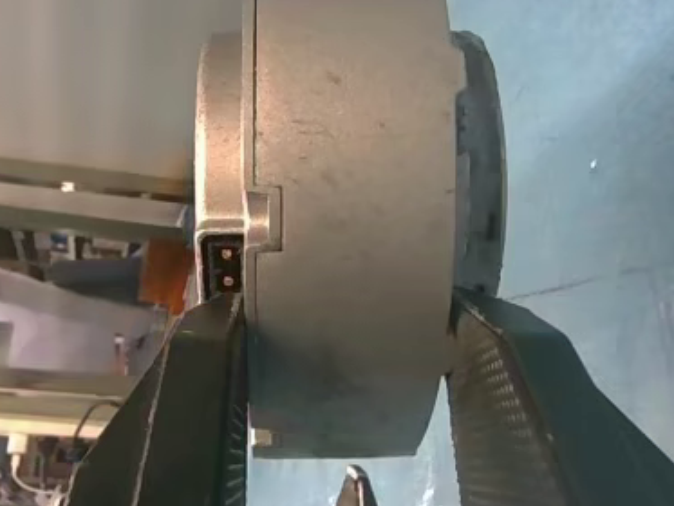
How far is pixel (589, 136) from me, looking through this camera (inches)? 8.6 inches
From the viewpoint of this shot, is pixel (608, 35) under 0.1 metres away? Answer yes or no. no
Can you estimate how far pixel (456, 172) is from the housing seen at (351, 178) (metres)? 0.013 metres
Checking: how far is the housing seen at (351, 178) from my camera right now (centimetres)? 8.6 centimetres
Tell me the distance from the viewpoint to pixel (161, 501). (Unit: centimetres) 6.0 centimetres
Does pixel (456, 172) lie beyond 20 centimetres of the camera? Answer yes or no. no
